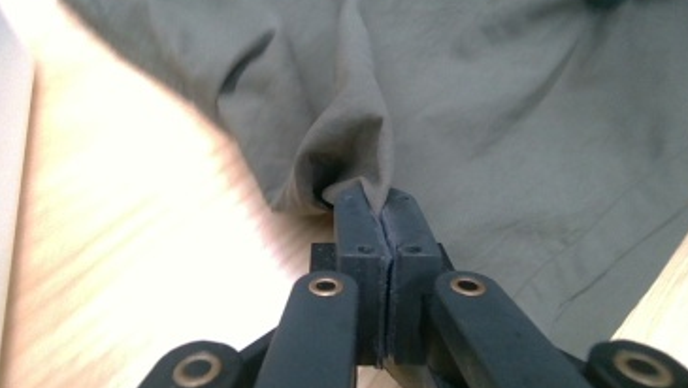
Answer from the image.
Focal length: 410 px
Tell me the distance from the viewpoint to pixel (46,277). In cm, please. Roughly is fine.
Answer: 16 cm or so.
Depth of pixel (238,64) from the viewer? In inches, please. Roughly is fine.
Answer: I'd say 8 in.
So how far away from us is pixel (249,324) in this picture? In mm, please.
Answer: The camera is 154 mm from pixel (249,324).
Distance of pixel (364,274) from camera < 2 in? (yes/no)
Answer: no
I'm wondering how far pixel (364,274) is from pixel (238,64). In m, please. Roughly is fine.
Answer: approx 0.15 m
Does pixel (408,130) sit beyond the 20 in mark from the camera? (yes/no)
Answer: no
